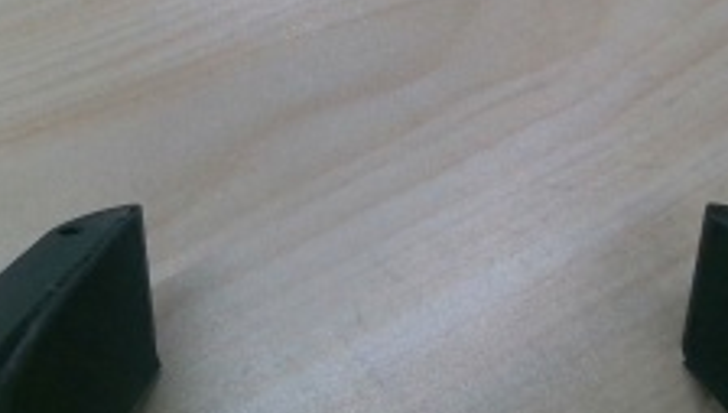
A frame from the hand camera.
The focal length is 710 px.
Where along the depth axis is the spot at pixel (x=667, y=177), counting from the camera? Round it. Reply in plain English. -> Along the camera's viewing axis, the spot at pixel (x=667, y=177) is 12 cm out.
So is the spot at pixel (x=118, y=372) further from the camera than 5 cm, would you say? -> yes
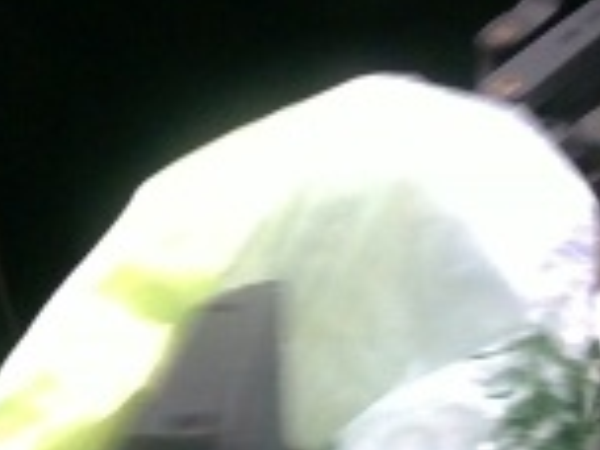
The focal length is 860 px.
Where along the depth axis is the spot at pixel (x=448, y=203), counting from the camera? Round it. Reply in plain English. -> Along the camera's viewing axis, the spot at pixel (x=448, y=203) is 10 cm out.
So is the spot at pixel (x=211, y=5) further from the camera than 100 cm, would you say? -> yes
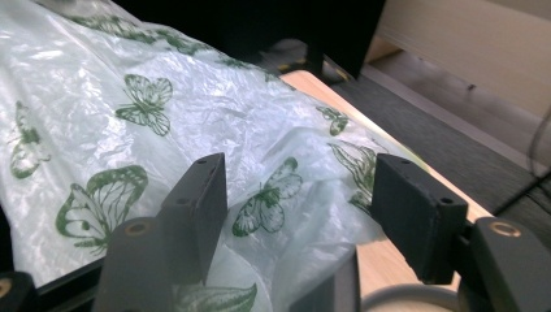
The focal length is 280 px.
Where along the depth axis is the spot at pixel (x=504, y=226), counting from the camera? Round it. Reply in plain English. -> Along the camera's viewing axis, the spot at pixel (x=504, y=226) is 7 cm out.
So is the spot at pixel (x=419, y=55) further from the camera than 88 cm, would you say? -> yes
